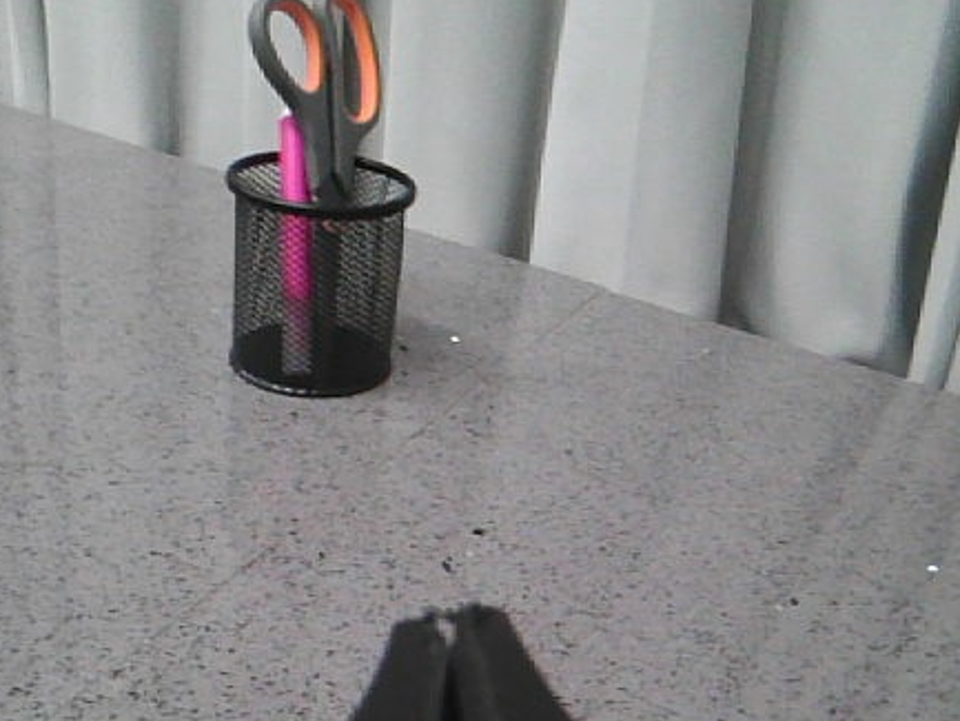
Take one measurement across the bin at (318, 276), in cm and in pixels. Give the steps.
Actual size ≈ 7.7 cm
Opposite edges: (235, 272), (397, 280)
Size in pixels = √((397 - 235)² + (280 - 272)²) = 162 px
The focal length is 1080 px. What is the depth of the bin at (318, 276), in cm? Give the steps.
Depth = focal length · actual size / size in pixels = 1080 · 7.7 / 162 = 51.3 cm
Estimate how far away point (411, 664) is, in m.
0.099
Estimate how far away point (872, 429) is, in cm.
56.3
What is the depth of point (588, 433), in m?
0.526
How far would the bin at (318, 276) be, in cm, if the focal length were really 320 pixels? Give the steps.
Depth = focal length · actual size / size in pixels = 320 · 7.7 / 162 = 15.2 cm
